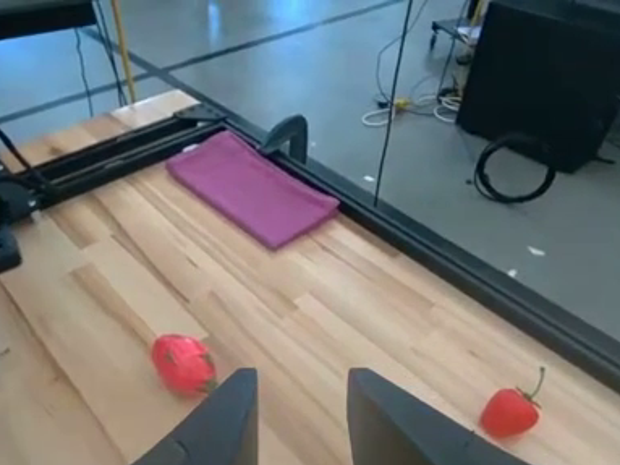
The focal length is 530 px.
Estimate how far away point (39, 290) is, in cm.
57.5
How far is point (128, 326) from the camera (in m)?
0.541
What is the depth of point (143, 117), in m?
0.836
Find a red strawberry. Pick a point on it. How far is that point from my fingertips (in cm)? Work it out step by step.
Where the fingertips would meet: at (311, 383), depth: about 10.9 cm
Red strawberry: at (510, 415), depth: about 44.6 cm
Forward = object depth - fingertip depth = 44.6 - 10.9 = 33.7 cm
Right of the fingertips: about 20.4 cm
Down from the fingertips: about 8.5 cm
Straight-line distance = sqrt(forward^2 + right^2 + down^2) = sqrt(33.7^2 + 20.4^2 + 8.5^2) = 40.3 cm
